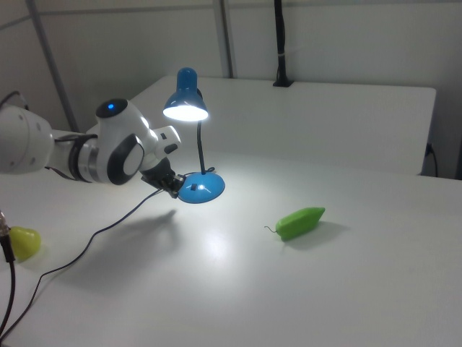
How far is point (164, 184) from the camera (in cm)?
111.1
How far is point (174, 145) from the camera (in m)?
1.015
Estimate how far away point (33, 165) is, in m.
0.685
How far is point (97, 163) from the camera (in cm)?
87.7
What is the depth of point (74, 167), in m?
0.905
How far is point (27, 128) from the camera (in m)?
0.671
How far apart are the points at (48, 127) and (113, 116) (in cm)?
19.1
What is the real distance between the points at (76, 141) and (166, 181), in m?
0.260
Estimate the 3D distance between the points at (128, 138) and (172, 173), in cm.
21.0
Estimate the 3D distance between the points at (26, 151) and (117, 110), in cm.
25.2
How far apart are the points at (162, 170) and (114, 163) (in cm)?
19.0
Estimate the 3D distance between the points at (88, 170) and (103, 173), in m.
0.037
